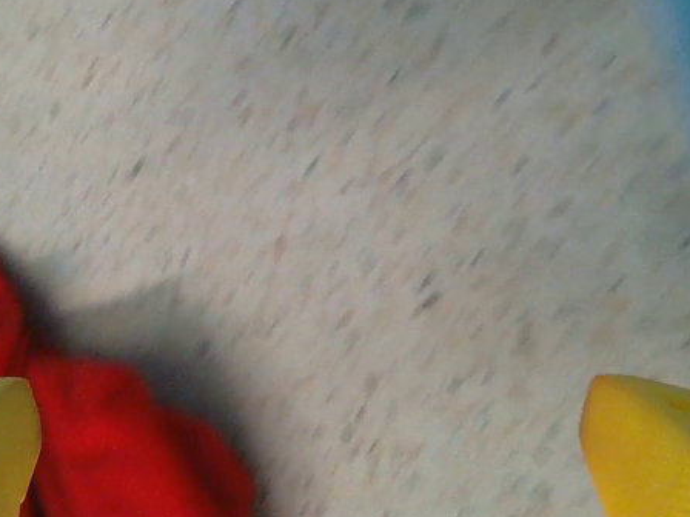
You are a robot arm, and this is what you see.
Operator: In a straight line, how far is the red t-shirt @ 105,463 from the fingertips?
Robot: About 0.092 m from the red t-shirt @ 105,463.
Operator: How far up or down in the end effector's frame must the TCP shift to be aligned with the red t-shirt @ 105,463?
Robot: It's 0.064 m down in the gripper's frame.
